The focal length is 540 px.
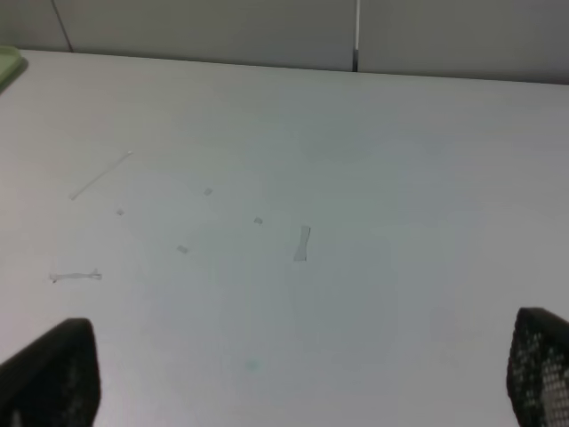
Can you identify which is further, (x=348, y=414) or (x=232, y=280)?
(x=232, y=280)

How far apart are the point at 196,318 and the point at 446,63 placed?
433 mm

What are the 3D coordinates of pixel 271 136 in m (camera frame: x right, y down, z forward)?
(-0.016, -0.089, 0.608)

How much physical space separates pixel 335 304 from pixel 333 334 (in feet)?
0.09

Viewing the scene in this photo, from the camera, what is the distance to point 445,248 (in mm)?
478

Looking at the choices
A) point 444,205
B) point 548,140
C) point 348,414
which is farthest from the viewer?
point 548,140

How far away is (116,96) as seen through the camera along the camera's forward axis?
0.69 metres

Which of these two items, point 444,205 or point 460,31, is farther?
point 460,31

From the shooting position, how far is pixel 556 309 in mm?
429

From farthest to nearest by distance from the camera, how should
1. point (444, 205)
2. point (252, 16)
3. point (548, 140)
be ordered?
point (252, 16), point (548, 140), point (444, 205)

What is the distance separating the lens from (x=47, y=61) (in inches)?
29.80

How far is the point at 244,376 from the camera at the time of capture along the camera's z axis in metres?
0.40

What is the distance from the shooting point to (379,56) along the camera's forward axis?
2.199 feet

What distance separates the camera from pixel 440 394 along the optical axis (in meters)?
0.39

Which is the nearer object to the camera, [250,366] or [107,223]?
[250,366]

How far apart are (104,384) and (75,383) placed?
33.7 cm

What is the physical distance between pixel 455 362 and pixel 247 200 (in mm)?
245

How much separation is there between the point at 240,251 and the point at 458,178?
0.23 m

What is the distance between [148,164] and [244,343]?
0.25 m

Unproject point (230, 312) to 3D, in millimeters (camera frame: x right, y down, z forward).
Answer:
(-45, 80, 445)

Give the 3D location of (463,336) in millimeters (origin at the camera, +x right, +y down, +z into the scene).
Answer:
(135, 92, 417)

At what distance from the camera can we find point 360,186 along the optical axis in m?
0.54

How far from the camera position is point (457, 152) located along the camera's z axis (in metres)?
0.57
